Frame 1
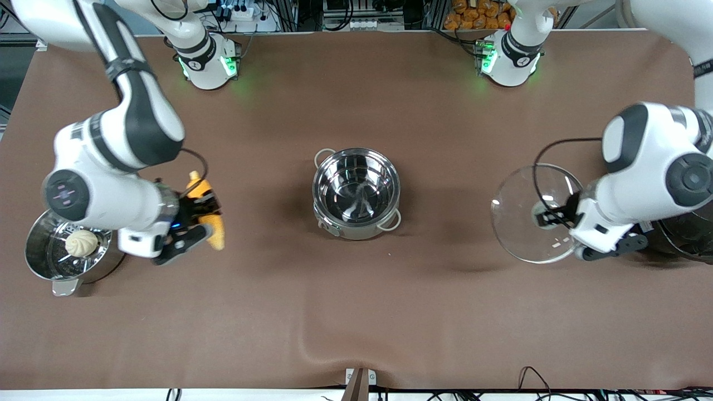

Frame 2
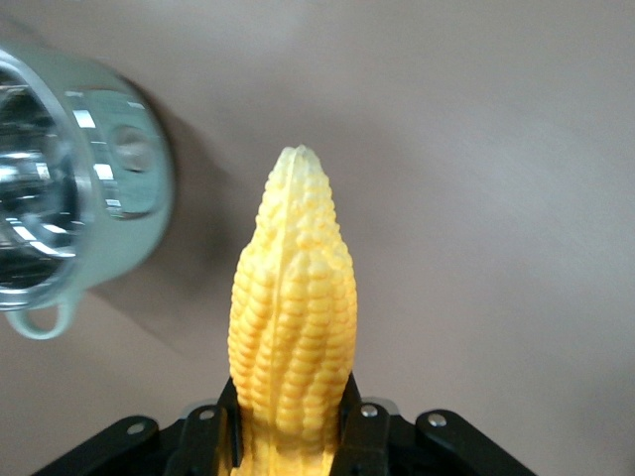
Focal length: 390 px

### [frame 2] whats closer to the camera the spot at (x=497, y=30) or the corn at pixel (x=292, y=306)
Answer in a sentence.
Checking the spot at (x=497, y=30) against the corn at pixel (x=292, y=306), the one with less depth is the corn at pixel (x=292, y=306).

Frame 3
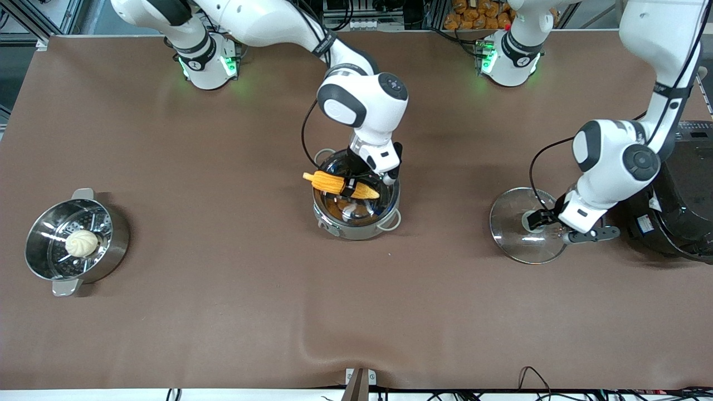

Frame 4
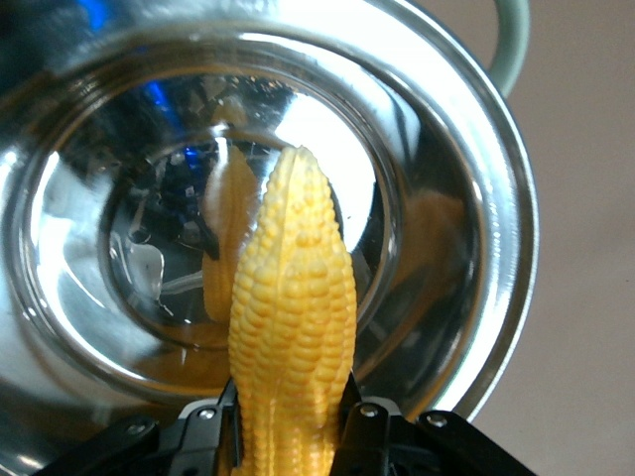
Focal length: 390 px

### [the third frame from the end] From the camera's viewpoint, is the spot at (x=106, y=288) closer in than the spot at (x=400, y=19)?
No

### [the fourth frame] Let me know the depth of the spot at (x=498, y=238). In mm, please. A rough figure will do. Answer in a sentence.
The spot at (x=498, y=238) is at a depth of 155mm.

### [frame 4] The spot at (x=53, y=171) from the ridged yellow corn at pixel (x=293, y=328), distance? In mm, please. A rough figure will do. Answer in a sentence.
From the spot at (x=53, y=171) to the ridged yellow corn at pixel (x=293, y=328) it is 127mm.

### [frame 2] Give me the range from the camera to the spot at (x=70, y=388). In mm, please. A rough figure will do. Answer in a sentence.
The distance between the lens and the spot at (x=70, y=388) is 536mm.

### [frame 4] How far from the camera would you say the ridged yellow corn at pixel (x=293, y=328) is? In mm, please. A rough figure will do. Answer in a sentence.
From the lens, the ridged yellow corn at pixel (x=293, y=328) is about 117mm away.

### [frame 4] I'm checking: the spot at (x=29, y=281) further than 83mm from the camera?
Yes

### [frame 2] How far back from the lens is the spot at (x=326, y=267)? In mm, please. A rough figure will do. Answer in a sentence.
The camera's distance to the spot at (x=326, y=267) comes out to 114mm.

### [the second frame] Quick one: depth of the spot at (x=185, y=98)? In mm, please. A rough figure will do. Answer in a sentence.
The depth of the spot at (x=185, y=98) is 408mm.

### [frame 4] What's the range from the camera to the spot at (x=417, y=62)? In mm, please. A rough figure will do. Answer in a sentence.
The distance between the lens and the spot at (x=417, y=62) is 130mm.

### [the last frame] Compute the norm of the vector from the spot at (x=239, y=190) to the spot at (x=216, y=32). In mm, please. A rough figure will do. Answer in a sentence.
The straight-line distance between the spot at (x=239, y=190) and the spot at (x=216, y=32) is 65mm.

